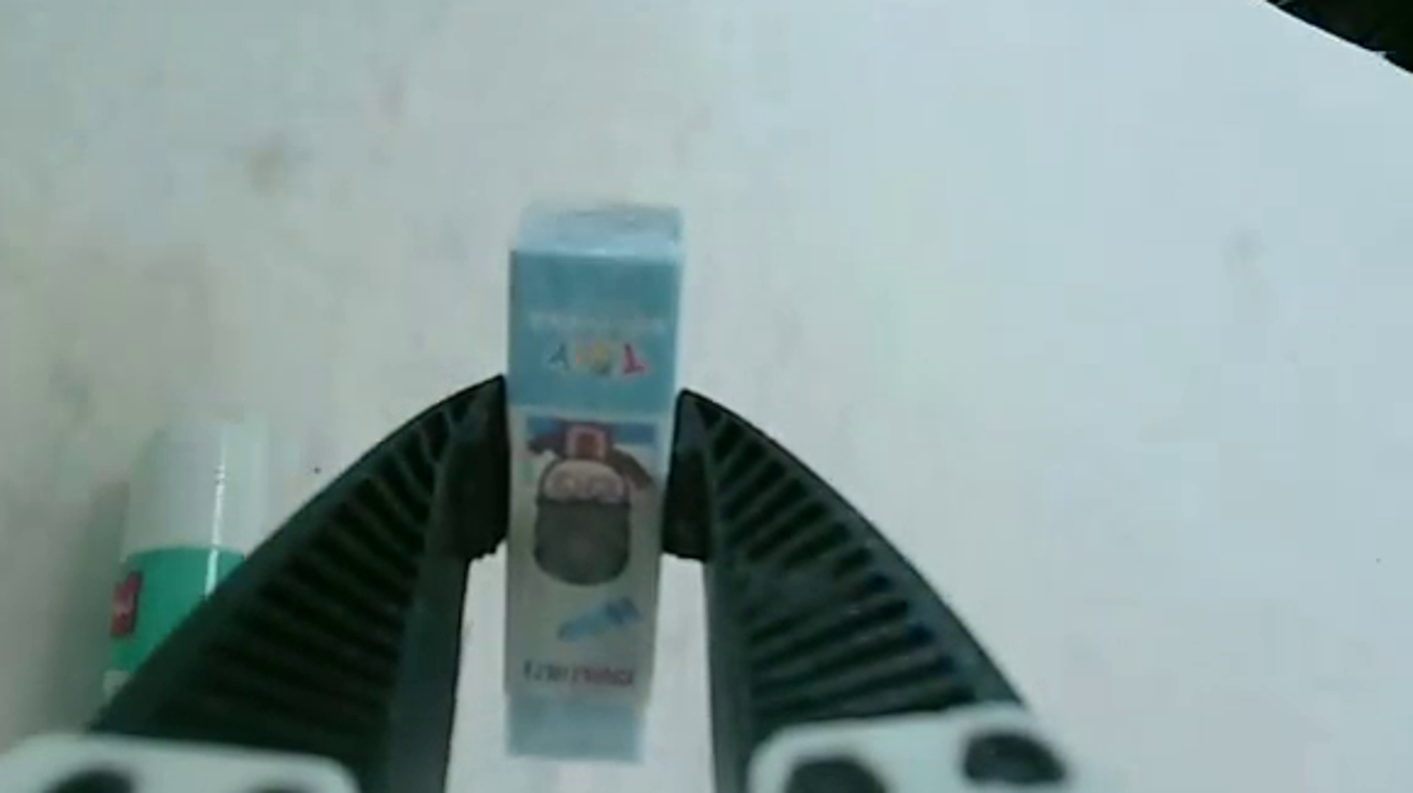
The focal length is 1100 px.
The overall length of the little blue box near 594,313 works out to 7.0 centimetres.
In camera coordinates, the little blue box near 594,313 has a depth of 12.3 centimetres.
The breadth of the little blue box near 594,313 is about 1.8 centimetres.
